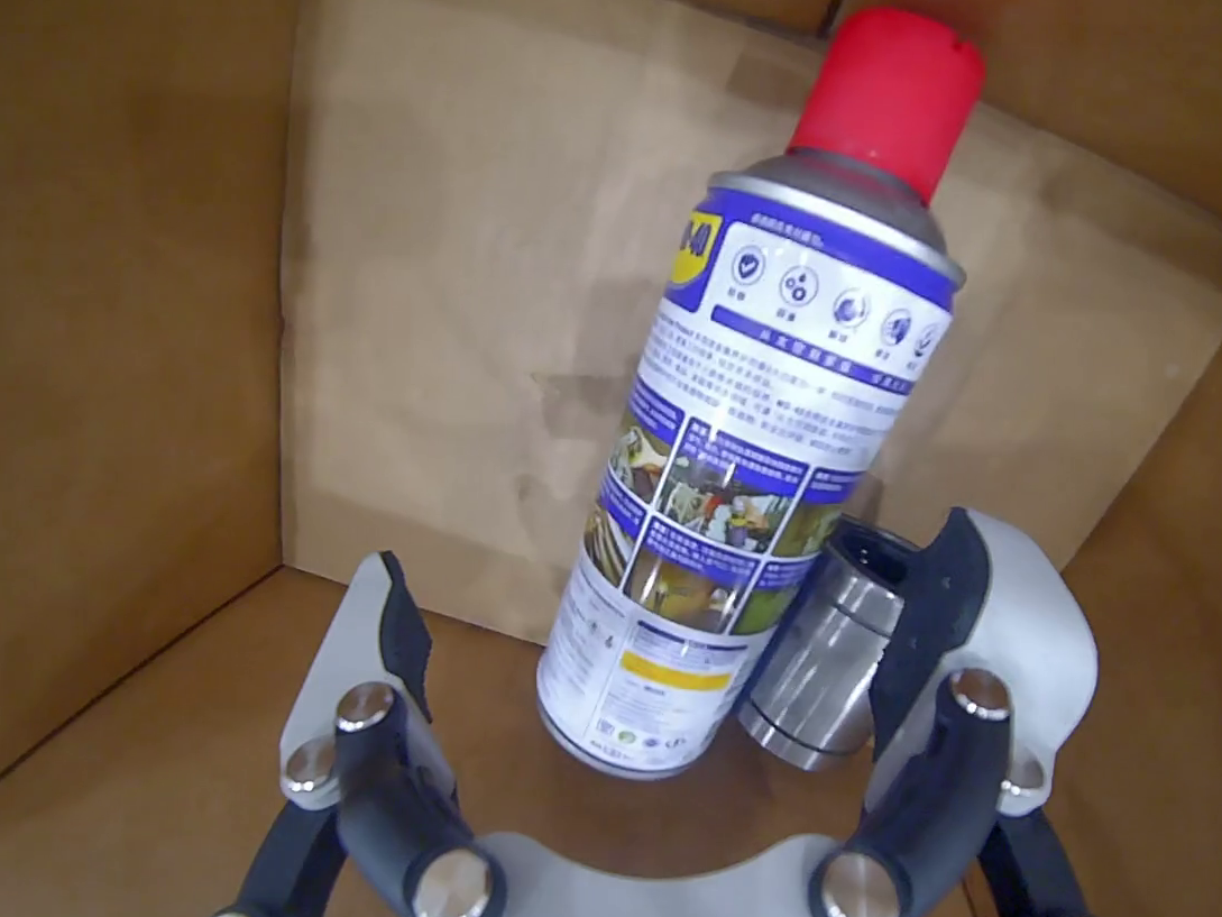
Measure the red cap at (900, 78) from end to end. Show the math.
True size ~ 2.9 cm
Edges: (866, 160), (927, 18)
Size in the image = sqrt((927 - 866)**2 + (160 - 18)**2) = 155 px
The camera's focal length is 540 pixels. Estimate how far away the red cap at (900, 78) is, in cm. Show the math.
Depth = focal length * true size / size in the image = 540 * 2.9 / 155 = 10.1 cm
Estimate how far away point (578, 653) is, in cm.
15.2
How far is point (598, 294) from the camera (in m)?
0.162
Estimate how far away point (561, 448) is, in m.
0.185
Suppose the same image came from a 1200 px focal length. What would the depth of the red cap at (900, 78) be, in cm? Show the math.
Depth = focal length * true size / size in the image = 1200 * 2.9 / 155 = 22.5 cm
